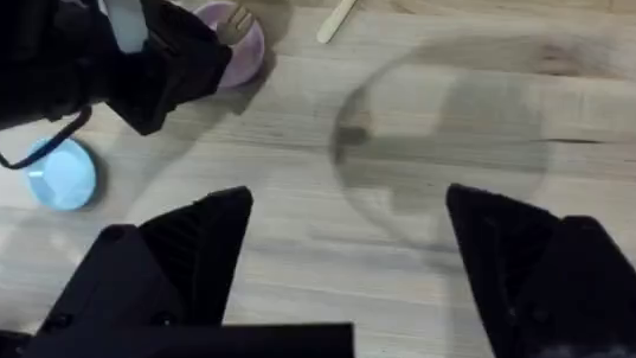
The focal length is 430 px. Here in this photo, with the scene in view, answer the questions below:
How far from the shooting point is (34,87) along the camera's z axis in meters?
0.232

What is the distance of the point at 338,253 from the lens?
44.6 cm

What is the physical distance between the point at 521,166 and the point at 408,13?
178mm

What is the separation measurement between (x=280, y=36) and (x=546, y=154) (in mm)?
275

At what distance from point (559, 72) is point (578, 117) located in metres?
0.045

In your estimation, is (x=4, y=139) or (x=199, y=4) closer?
(x=199, y=4)

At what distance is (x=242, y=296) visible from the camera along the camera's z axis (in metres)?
0.473

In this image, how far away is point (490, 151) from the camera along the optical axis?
40.0 cm

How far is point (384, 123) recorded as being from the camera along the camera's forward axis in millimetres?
412

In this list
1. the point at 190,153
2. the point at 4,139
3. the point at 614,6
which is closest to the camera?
the point at 614,6

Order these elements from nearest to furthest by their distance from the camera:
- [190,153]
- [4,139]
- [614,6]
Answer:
[614,6]
[190,153]
[4,139]

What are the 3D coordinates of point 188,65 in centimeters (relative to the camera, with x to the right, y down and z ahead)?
(-8.8, -7.8, 30.1)

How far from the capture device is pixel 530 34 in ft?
1.228

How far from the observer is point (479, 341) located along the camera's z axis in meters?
0.441

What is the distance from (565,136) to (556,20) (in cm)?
10.5

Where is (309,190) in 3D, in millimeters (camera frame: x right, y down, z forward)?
(-8, 11, 437)

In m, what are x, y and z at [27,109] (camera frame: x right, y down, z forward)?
(-0.151, -0.036, 0.235)

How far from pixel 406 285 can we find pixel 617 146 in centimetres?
23.8

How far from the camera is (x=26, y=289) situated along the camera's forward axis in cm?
51.4

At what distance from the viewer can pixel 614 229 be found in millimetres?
397

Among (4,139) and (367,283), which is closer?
(367,283)

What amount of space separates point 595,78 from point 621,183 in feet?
0.331
